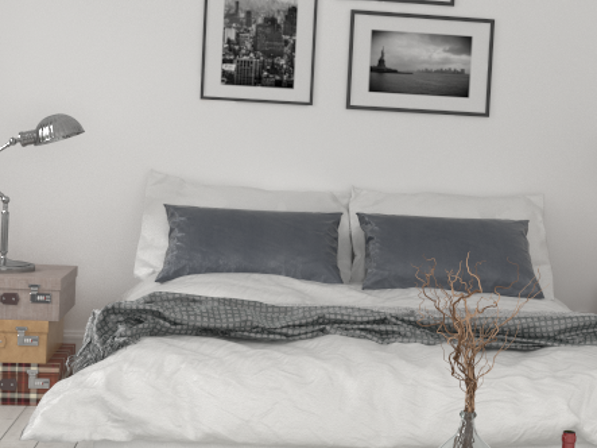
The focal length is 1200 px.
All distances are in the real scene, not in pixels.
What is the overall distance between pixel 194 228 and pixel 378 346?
1.57 metres

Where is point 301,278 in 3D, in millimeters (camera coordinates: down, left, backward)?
(239, -14, -5265)

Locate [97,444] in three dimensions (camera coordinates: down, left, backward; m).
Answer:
(0.66, 0.60, -3.67)

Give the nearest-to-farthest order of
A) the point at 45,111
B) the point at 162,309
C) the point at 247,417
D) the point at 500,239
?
the point at 247,417, the point at 162,309, the point at 500,239, the point at 45,111

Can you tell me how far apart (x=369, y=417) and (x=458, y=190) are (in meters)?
2.52

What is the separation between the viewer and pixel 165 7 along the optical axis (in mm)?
5834

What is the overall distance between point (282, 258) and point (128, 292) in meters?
0.84

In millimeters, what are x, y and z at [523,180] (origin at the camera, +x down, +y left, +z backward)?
(-222, -1138, -5975)

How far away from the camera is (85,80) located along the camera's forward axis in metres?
5.84

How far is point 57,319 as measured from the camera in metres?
5.21

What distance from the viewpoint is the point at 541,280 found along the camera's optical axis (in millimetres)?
5584

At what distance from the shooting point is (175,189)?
225 inches

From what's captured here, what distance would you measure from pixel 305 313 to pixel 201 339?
45 centimetres

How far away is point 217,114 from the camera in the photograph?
5881 millimetres

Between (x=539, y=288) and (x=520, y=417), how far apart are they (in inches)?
68.9

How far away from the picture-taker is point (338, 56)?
19.3 feet

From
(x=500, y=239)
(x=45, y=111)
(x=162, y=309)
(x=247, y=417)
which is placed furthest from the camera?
(x=45, y=111)

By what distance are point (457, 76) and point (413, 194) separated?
0.68m

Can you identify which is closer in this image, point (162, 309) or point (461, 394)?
point (461, 394)

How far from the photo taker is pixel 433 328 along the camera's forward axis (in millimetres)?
4160

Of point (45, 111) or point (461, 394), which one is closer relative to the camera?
point (461, 394)

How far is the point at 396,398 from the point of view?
3.66 meters

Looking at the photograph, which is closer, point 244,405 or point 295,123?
point 244,405
